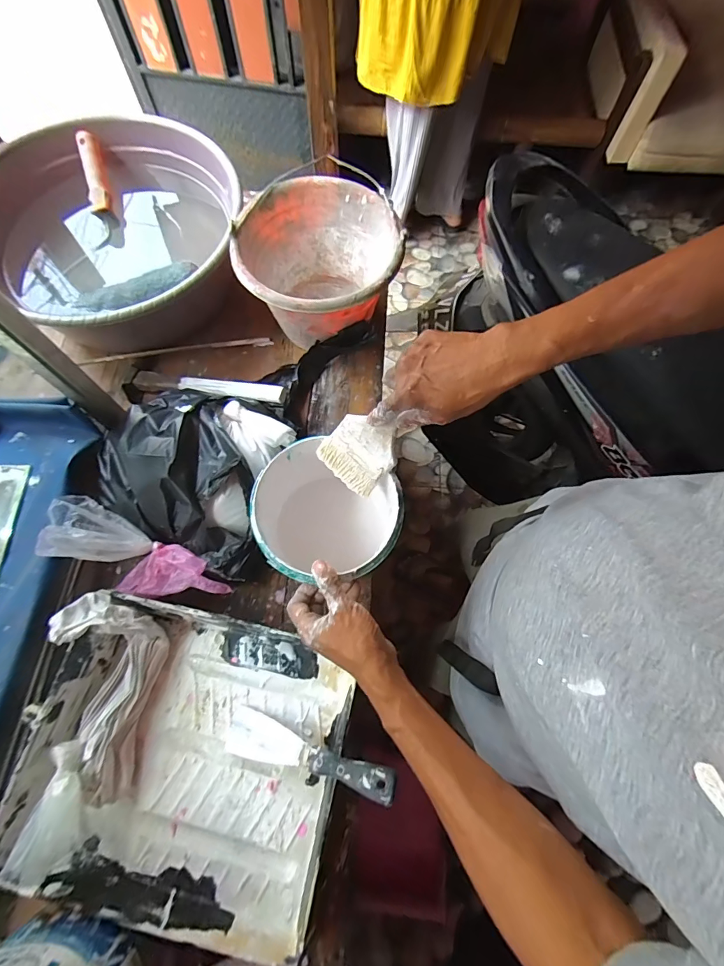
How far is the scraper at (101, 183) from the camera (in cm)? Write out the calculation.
Edge pixels: (91, 133), (113, 248)
Real span parallel to the image plane ≈ 19.8 cm
Span in pixels = √((113 − 91)² + (248 − 133)²) = 117 px
Focal length ≈ 400 px
Distance = focal length × real span ÷ span in pixels = 400 × 19.8 ÷ 117 = 67.7 cm
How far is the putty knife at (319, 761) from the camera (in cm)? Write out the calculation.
Edge pixels: (228, 727), (396, 783)
Real span parallel to the image plane ≈ 19.7 cm
Span in pixels = √((396 − 228)² + (783 − 727)²) = 177 px
Distance = focal length × real span ÷ span in pixels = 400 × 19.7 ÷ 177 = 44.5 cm
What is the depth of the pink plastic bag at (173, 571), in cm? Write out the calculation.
Edge pixels: (115, 590), (224, 583)
Real span parallel to the image plane ≈ 14.3 cm
Span in pixels = √((224 − 115)² + (590 − 583)²) = 109 px
Distance = focal length × real span ÷ span in pixels = 400 × 14.3 ÷ 109 = 52.5 cm
